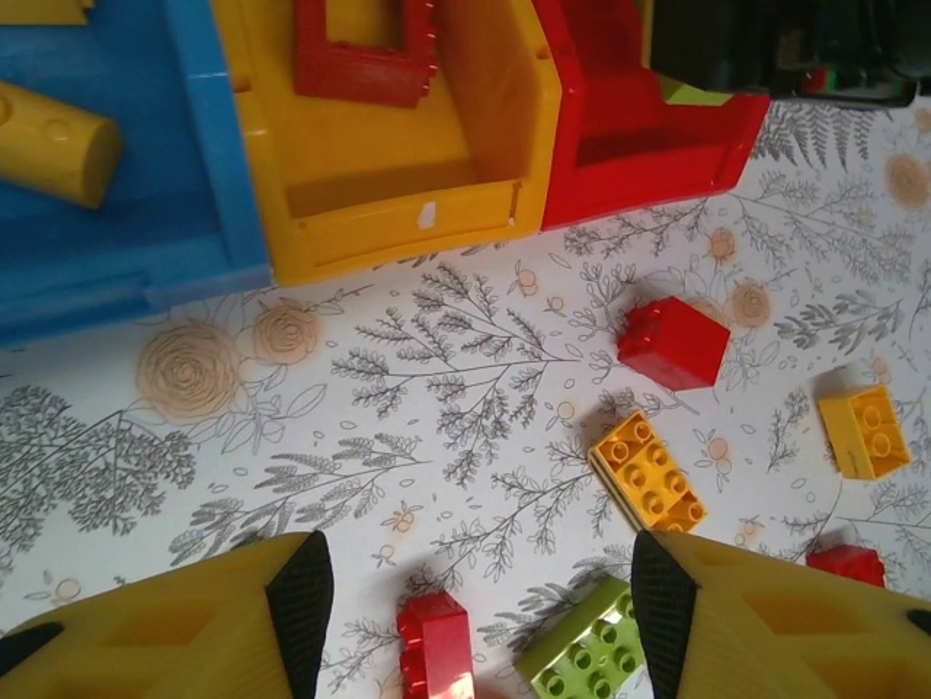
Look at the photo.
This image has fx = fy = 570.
Q1. In the camera's view, which way would the red lego at (437, 640) need to slide to line up with the green lego at (588, 656): right or left?
A1. right

Q2. Is the green lego at (588, 656)'s pixel column index in the image lower than the red lego at (437, 640)'s?
A2. no

